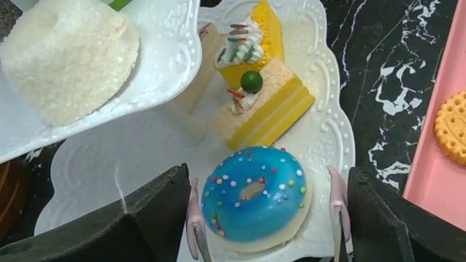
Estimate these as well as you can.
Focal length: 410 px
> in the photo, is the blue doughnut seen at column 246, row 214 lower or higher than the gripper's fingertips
In the photo, the blue doughnut seen at column 246, row 214 appears lower than the gripper's fingertips.
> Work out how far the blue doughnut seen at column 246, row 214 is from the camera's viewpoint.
The depth is 225 mm.
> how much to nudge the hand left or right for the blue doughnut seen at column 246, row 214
14 mm to the left, roughly.
